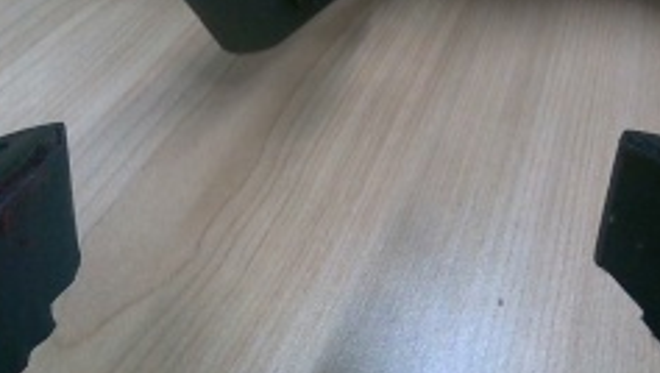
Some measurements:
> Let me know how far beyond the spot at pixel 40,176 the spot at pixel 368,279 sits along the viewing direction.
The depth of the spot at pixel 368,279 exceeds that of the spot at pixel 40,176 by 70 millimetres.
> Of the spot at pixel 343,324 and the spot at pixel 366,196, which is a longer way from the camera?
Comparing how far the spot at pixel 343,324 and the spot at pixel 366,196 are from the camera, the farther is the spot at pixel 366,196.
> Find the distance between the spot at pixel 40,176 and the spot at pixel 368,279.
The distance of the spot at pixel 40,176 from the spot at pixel 368,279 is about 86 millimetres.
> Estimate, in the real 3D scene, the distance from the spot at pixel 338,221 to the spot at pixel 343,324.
Between the spot at pixel 338,221 and the spot at pixel 343,324, the distance is 26 millimetres.
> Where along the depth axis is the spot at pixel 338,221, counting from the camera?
The camera is separated from the spot at pixel 338,221 by 149 millimetres.
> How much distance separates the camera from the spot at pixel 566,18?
Judging by eye, the spot at pixel 566,18 is 229 millimetres from the camera.
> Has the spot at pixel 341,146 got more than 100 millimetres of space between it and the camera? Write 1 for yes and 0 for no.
1
